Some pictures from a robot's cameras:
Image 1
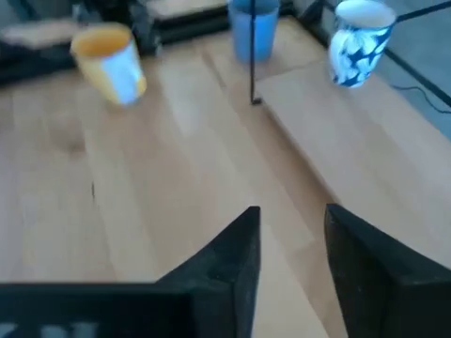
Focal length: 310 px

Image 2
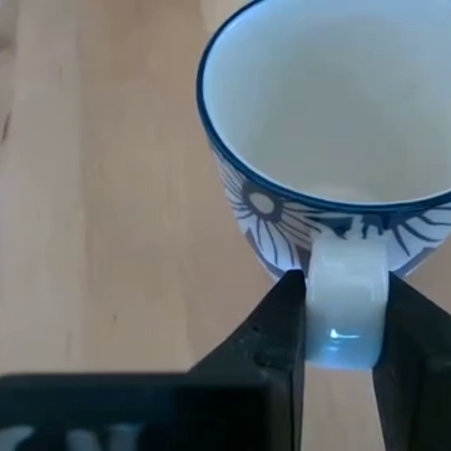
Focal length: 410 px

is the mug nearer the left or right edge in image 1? Left
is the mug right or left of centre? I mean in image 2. Right
